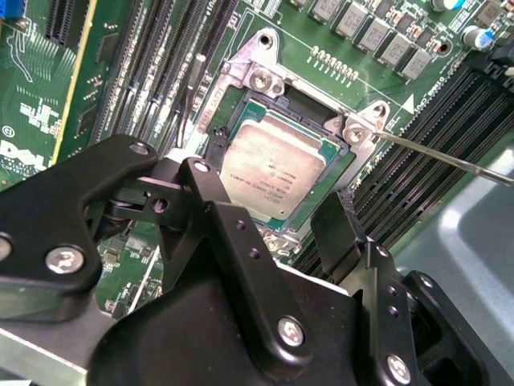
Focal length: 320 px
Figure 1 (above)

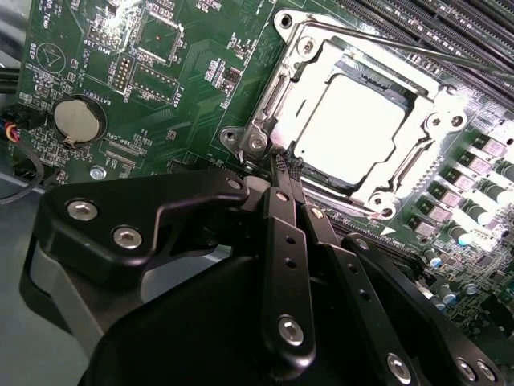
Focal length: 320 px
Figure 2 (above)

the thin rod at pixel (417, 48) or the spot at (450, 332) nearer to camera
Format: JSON {"answer": "spot at (450, 332)"}
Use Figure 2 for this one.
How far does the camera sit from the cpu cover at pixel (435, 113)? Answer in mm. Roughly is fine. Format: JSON {"answer_mm": 145}
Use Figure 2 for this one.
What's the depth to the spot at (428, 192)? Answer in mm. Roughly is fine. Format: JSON {"answer_mm": 169}
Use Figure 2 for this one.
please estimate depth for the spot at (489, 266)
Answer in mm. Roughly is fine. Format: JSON {"answer_mm": 191}
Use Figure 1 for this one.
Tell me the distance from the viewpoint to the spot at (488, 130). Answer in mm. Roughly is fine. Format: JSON {"answer_mm": 137}
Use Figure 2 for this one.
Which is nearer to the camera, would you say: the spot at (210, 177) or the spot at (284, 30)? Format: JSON {"answer": "spot at (210, 177)"}
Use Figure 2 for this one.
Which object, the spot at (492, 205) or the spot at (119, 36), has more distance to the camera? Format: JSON {"answer": "spot at (492, 205)"}
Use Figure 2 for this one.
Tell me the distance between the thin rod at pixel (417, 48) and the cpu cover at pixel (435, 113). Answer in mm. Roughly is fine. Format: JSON {"answer_mm": 30}
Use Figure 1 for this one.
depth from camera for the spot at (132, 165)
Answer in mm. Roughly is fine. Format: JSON {"answer_mm": 94}
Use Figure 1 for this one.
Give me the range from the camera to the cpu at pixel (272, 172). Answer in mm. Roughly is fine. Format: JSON {"answer_mm": 144}
